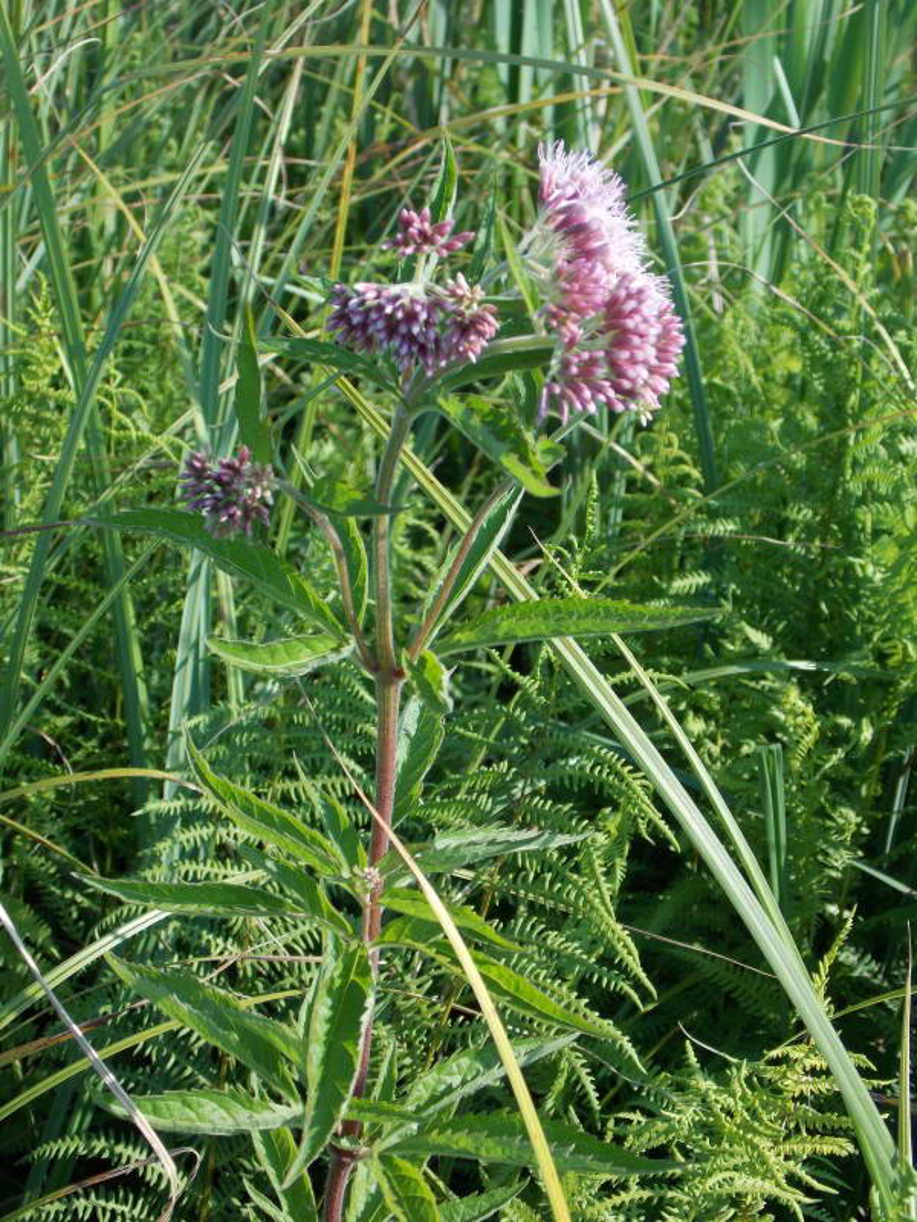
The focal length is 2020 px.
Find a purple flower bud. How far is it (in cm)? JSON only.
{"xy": [228, 492], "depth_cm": 53.6}
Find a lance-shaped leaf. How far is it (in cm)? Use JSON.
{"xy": [518, 1146], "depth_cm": 53.9}
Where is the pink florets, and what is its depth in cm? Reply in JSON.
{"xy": [599, 292], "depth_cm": 51.5}
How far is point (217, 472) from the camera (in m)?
0.538
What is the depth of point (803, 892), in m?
0.714
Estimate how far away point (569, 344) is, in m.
0.503
